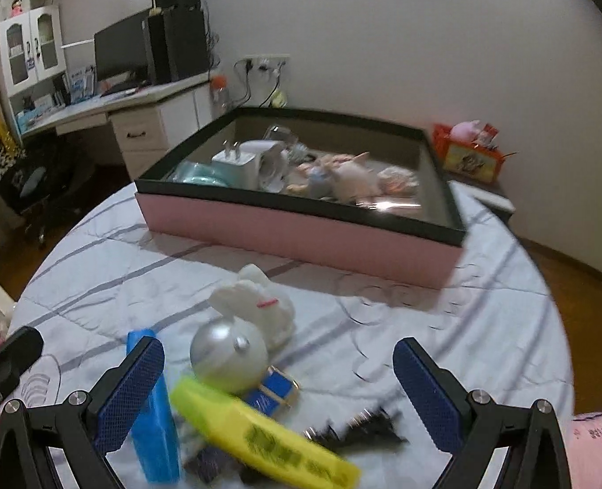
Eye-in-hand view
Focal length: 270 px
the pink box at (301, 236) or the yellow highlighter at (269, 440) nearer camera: The yellow highlighter.
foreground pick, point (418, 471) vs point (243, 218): Point (418, 471).
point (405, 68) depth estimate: 98.2 centimeters.
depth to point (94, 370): 13.1 centimeters.
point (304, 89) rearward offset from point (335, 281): 97.4 centimeters.
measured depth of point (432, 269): 18.9 centimeters.
